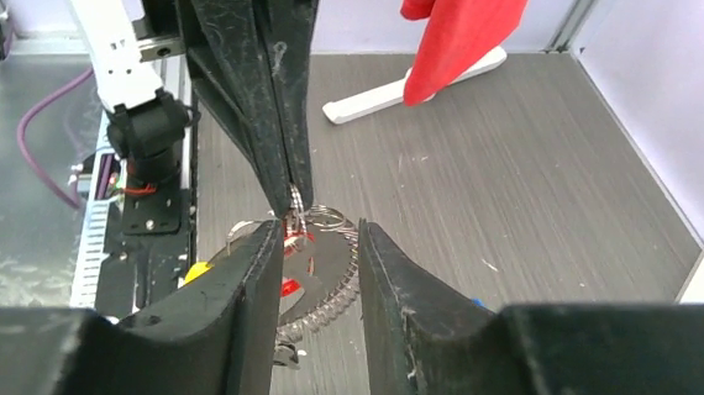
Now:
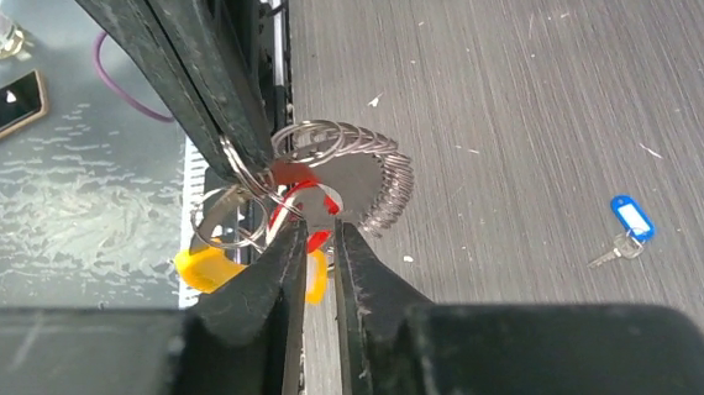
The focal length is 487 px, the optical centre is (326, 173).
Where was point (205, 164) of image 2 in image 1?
[103, 256]
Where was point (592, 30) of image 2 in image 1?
[444, 171]
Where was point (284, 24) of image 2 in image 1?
[192, 136]
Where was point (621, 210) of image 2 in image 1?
hidden
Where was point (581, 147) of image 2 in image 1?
[440, 259]
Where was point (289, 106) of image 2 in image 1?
[192, 209]
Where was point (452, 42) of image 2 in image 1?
[340, 168]
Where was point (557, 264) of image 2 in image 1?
hidden
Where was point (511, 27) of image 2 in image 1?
[386, 162]
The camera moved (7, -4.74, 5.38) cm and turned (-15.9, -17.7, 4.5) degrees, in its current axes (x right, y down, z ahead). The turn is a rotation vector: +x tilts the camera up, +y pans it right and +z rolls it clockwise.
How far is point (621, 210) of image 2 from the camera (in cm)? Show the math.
In image 1: hidden, so can't triangulate
Depth by eye ≈ 47.2 cm
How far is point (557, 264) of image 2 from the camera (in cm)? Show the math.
In image 1: hidden, so can't triangulate
Depth by eye ≈ 46.8 cm
